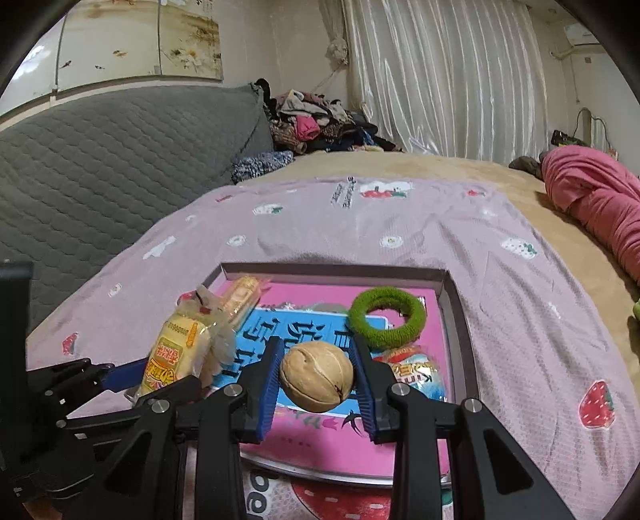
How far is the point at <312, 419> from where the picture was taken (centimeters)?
17.4
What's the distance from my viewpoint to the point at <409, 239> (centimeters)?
36.4
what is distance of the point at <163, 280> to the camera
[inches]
14.5
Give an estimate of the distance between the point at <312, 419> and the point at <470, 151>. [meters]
2.634
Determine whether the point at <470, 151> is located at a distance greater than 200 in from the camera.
no
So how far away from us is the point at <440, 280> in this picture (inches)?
10.4
